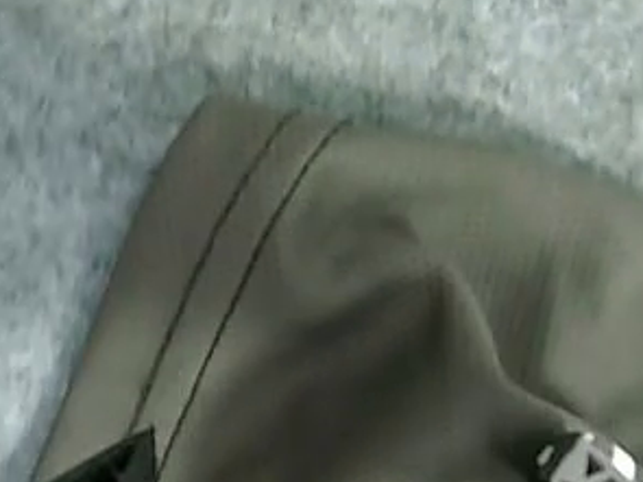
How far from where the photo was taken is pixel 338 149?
0.143 meters

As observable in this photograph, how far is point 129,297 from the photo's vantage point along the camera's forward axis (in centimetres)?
14.2

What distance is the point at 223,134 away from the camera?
5.77 inches

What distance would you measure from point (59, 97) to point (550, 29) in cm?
7.7

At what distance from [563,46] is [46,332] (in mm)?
91

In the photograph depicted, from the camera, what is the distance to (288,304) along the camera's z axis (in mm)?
142

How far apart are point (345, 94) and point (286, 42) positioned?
0.039ft

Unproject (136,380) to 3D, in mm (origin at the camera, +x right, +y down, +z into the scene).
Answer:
(-27, 20, 140)

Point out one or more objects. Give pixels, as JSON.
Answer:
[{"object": "shirt", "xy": [389, 293]}]

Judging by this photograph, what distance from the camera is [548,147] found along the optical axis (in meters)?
0.163

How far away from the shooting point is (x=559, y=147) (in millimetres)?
164

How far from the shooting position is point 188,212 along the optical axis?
0.144 m

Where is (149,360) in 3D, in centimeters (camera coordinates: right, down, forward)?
(-2.5, 1.7, 14.1)

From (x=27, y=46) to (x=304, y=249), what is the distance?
0.049 metres

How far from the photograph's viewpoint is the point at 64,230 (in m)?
0.142
